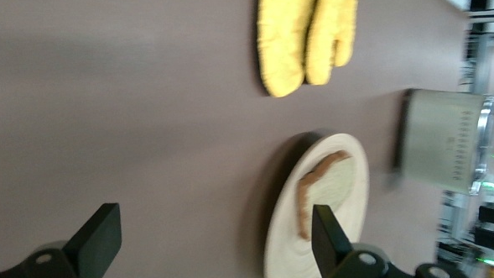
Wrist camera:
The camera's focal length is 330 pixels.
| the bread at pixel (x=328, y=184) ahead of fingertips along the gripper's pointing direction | 35.6 centimeters. |
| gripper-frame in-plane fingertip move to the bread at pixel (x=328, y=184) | 15.9 centimeters to the right / 10.6 centimeters down. |
